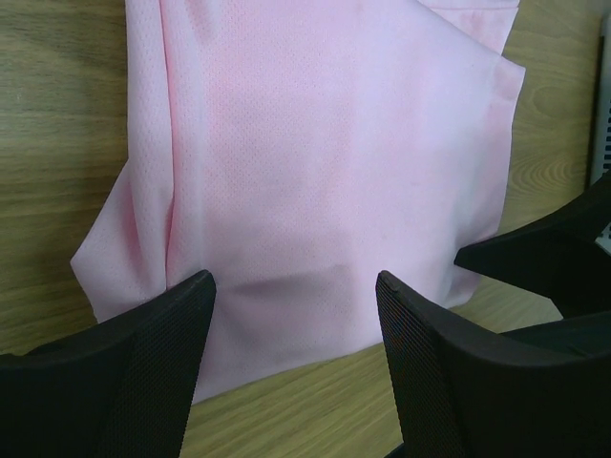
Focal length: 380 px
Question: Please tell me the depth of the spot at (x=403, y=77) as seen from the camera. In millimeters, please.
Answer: approximately 191 millimeters

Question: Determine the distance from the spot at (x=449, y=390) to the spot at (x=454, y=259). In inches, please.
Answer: approximately 8.0 inches

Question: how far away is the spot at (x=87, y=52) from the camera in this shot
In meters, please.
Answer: approximately 0.120 meters

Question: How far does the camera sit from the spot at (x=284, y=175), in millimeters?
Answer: approximately 156 millimeters

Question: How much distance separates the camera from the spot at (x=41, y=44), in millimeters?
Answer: approximately 112 millimeters

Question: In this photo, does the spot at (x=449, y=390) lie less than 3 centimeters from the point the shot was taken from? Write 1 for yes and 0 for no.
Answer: 0

